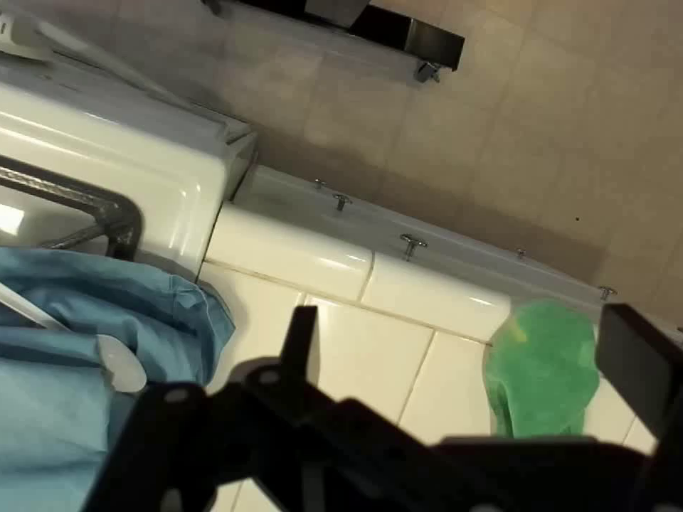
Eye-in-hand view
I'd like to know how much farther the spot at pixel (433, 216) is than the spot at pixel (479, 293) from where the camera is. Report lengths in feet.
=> About 3.1 ft
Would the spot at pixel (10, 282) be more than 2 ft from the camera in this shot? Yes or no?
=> No
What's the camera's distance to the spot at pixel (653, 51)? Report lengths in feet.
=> About 4.4 ft
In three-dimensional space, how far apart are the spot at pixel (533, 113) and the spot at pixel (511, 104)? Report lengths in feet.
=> About 0.2 ft
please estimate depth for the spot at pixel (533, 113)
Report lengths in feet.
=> About 4.4 ft
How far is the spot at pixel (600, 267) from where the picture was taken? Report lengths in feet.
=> About 4.8 ft
